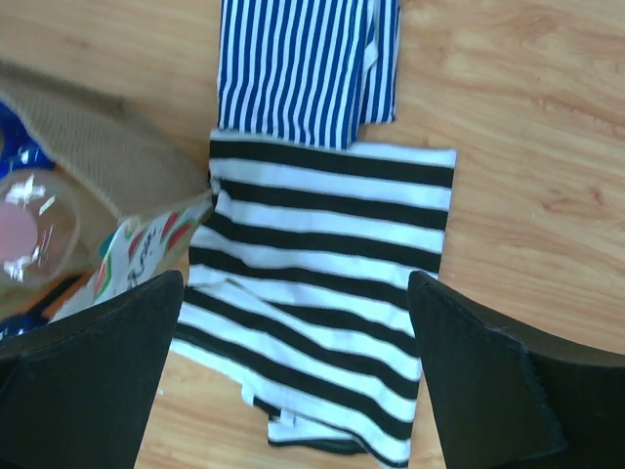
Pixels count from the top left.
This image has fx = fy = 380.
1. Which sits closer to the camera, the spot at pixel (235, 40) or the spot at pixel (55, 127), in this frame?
The spot at pixel (55, 127).
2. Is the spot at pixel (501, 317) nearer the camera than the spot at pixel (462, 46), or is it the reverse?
The spot at pixel (501, 317).
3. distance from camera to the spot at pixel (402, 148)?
33.2cm.
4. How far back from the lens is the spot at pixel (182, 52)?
33.9cm.
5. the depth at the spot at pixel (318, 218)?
34.2cm.
